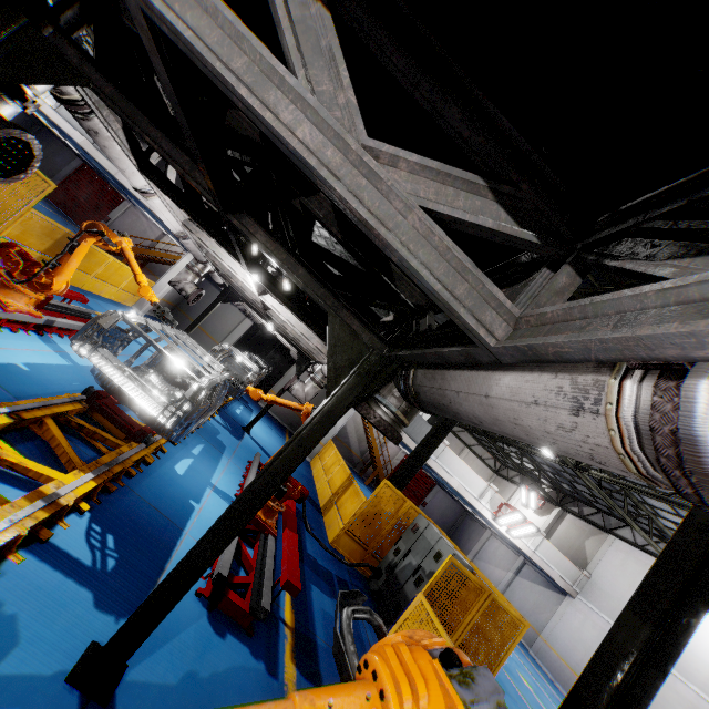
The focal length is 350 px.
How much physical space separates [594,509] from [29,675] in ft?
91.2

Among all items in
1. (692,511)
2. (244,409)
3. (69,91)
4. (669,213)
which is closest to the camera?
(669,213)

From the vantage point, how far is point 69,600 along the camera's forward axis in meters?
3.09

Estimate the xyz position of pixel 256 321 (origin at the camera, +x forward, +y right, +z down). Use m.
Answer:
(19.06, -5.27, -1.76)

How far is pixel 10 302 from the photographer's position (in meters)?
5.86

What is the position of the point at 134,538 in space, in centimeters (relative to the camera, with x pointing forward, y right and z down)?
(429, -266, 223)

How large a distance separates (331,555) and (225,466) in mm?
3471

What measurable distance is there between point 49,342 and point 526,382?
8.64 m

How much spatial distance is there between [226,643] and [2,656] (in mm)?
2202

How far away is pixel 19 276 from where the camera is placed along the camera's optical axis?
612 cm

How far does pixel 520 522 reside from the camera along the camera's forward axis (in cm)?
1923

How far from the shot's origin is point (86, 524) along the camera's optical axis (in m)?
3.93

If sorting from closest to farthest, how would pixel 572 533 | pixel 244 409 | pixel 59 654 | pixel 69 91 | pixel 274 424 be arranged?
pixel 59 654
pixel 69 91
pixel 244 409
pixel 274 424
pixel 572 533

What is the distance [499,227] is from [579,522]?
91.6ft

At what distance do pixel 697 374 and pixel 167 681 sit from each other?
4.43 metres

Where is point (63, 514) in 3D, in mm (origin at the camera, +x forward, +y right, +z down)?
(3691, -3028, 1667)

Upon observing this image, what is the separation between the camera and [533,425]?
1413mm

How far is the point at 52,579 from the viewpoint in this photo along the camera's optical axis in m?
3.13

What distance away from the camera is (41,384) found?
5.52 metres

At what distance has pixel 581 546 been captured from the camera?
21703 mm

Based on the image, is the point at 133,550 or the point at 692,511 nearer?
the point at 133,550

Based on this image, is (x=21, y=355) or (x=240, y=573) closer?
(x=240, y=573)

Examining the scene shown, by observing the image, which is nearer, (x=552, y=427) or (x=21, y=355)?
(x=552, y=427)
